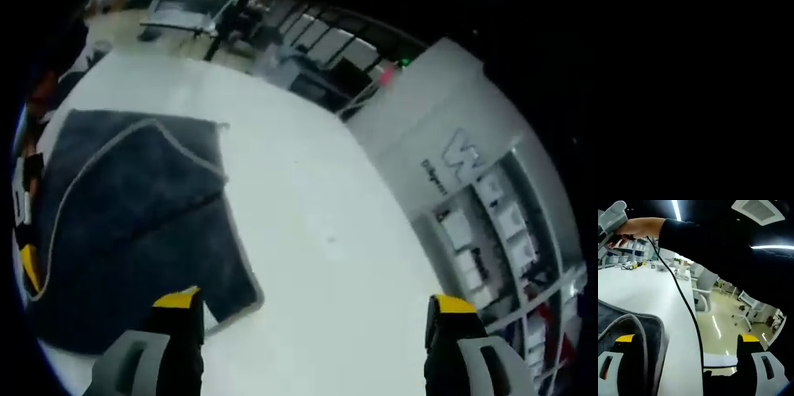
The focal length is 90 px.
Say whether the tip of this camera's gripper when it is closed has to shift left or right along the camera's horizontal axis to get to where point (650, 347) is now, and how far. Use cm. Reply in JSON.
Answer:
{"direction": "left", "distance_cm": 5.7}

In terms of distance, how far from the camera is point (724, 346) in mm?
1115

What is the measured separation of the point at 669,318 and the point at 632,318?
11.2cm

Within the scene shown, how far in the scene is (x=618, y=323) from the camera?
8.7 cm

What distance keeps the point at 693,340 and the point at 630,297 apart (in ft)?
0.806

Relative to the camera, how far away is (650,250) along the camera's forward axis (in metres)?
4.062

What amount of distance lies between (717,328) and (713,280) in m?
0.994

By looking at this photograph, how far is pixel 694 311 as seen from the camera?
264 millimetres

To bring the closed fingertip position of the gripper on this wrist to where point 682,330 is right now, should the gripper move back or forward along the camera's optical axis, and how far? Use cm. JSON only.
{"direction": "forward", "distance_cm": 5.4}

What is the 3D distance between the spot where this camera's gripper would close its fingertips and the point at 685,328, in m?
0.067

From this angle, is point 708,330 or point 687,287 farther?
point 708,330

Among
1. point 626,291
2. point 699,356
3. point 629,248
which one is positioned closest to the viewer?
point 699,356

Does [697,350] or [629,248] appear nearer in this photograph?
[697,350]

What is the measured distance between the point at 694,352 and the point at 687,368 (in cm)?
3.7

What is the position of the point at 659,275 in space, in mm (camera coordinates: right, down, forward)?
(-292, -179, 634)

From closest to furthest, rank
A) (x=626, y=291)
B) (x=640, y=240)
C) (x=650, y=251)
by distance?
(x=626, y=291) < (x=640, y=240) < (x=650, y=251)

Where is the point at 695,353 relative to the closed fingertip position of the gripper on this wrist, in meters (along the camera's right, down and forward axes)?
(0.019, 0.046, 0.008)

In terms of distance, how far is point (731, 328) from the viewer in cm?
154.9

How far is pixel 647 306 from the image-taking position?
0.726 feet

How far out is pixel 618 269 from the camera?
627mm

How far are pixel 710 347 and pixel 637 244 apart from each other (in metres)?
4.018

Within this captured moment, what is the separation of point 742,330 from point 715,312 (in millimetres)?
778

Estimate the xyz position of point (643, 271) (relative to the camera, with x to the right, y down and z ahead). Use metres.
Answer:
(-0.490, -0.253, 0.687)

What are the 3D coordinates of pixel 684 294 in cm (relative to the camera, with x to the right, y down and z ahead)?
(-5.0, -1.7, 38.4)

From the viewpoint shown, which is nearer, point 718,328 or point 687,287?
point 687,287

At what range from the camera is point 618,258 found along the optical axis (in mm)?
1782

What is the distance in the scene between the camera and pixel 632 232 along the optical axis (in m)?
0.121
